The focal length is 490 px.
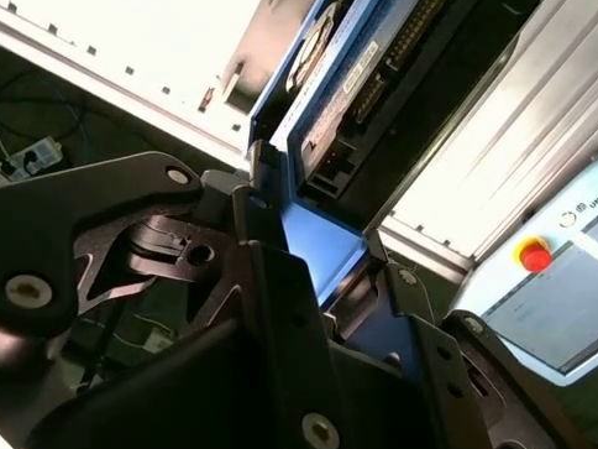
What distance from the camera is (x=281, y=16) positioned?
17.71 inches

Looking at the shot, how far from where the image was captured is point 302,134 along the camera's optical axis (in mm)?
160

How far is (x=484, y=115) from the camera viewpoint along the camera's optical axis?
513 mm

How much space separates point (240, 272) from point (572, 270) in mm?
572

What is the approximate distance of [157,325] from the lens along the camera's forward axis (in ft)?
5.589

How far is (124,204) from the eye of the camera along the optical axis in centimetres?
9.2

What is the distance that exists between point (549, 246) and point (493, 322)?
0.115m

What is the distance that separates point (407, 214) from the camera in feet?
1.858

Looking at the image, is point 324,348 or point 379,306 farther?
point 379,306

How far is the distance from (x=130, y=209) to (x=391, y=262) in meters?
0.072

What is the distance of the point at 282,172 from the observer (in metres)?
0.148

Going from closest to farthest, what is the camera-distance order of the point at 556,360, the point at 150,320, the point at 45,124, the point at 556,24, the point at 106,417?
1. the point at 106,417
2. the point at 556,24
3. the point at 556,360
4. the point at 45,124
5. the point at 150,320

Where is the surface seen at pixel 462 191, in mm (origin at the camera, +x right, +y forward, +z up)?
(181, 554, 37)

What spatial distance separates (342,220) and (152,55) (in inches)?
15.78

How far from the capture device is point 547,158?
537mm

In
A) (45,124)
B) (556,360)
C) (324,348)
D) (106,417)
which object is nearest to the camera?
(106,417)

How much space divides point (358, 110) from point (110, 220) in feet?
0.230

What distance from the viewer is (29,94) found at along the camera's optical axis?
1305 mm

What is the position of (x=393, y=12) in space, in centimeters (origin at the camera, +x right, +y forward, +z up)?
(2.4, 12.6, 5.4)

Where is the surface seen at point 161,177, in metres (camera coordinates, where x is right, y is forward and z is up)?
(-0.030, 0.105, 0.010)

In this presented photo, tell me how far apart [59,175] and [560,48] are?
1.692 feet
